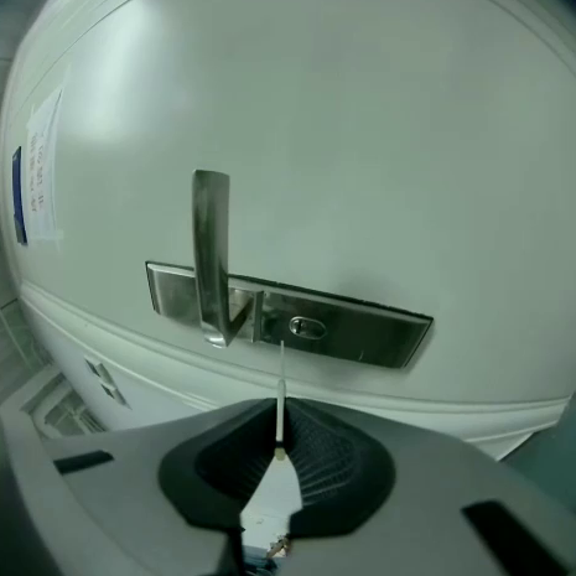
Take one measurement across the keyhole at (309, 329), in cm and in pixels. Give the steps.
Physical size ≈ 4.0 cm
Endpoints: (288, 324), (326, 333)
Apparent size = √((326 - 288)² + (333 - 324)²) = 39 px
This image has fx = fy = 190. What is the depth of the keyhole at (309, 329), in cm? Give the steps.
Depth = focal length × physical size / apparent size = 190 × 4.0 / 39 = 19.5 cm
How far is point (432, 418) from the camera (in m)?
0.233
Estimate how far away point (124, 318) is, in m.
0.259
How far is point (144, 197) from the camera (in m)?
0.163
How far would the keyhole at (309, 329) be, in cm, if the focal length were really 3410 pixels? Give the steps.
Depth = focal length × physical size / apparent size = 3410 × 4.0 / 39 = 349.7 cm
